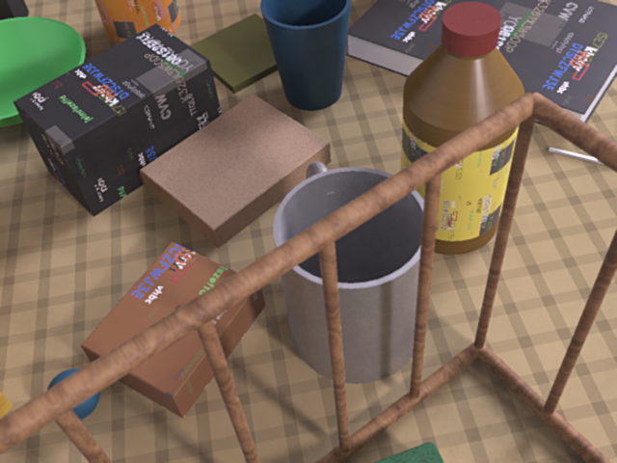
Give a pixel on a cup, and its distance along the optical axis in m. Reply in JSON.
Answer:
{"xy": [308, 48], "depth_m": 0.512}

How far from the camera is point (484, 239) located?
464 mm

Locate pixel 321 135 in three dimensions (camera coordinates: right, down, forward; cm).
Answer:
(1.0, -7.4, 54.8)

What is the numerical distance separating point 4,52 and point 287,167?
0.308m

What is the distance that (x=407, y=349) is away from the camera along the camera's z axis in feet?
1.333

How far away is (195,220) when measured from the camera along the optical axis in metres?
0.485

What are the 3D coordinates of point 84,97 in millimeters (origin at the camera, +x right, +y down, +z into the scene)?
(-154, -92, 487)

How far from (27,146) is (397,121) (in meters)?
0.295

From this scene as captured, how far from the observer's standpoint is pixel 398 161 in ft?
1.720

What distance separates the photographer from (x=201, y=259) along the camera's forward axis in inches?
17.55

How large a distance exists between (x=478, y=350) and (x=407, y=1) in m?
0.336

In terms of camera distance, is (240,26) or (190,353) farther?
(240,26)

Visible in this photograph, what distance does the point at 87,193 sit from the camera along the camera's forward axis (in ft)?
1.623

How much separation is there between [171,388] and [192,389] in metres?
0.016

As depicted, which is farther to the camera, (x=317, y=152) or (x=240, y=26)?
(x=240, y=26)

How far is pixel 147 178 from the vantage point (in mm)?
508

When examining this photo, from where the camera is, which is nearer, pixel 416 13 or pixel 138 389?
pixel 138 389

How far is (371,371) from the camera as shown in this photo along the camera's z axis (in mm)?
404
